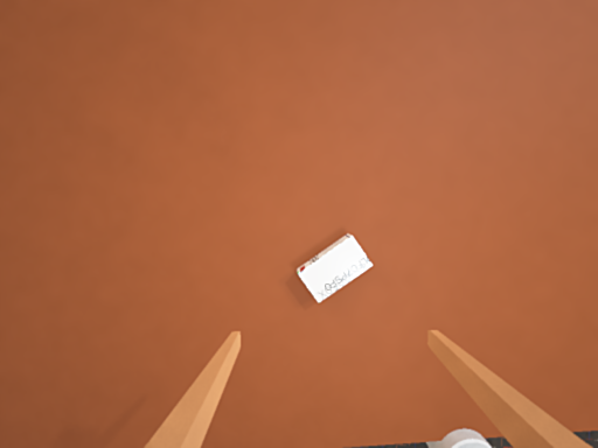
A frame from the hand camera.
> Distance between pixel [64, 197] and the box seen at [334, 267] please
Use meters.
0.420 meters
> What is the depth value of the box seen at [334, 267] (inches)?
13.3 inches
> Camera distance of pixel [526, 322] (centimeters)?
38.0 centimeters
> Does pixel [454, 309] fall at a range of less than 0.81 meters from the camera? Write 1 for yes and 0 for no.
1
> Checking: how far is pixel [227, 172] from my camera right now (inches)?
13.8 inches
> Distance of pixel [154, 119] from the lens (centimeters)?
34.2 centimeters
